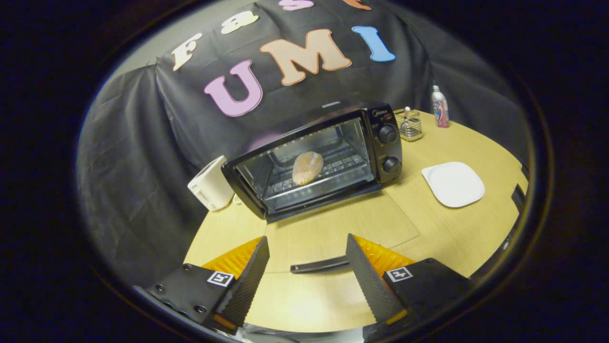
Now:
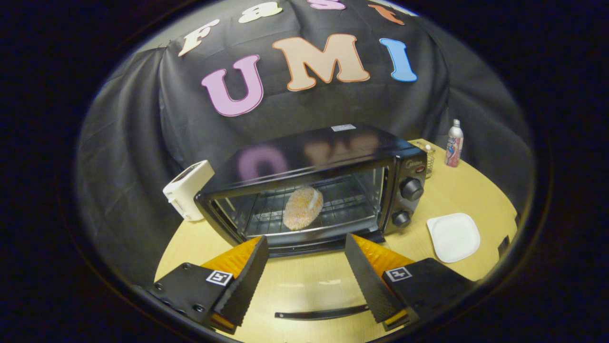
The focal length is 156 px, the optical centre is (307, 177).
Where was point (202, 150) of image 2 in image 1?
[216, 150]
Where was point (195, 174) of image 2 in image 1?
[214, 167]
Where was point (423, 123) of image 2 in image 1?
[412, 96]
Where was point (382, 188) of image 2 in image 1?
[364, 138]
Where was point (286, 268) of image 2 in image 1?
[300, 228]
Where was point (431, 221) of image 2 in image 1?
[426, 170]
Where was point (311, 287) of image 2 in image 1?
[324, 237]
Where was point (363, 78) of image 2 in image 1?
[346, 64]
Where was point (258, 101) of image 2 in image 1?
[259, 99]
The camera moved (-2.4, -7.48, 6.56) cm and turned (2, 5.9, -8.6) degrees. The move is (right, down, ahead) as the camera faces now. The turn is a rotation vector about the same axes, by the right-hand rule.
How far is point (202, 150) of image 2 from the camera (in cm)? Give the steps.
Same point in image 1: (216, 150)
Lens distortion: too large to triangulate
Depth by eye ≈ 64.4 cm
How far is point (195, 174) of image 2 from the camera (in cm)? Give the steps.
Same point in image 1: (214, 167)
Lens distortion: too large to triangulate
Depth by eye ≈ 41.5 cm
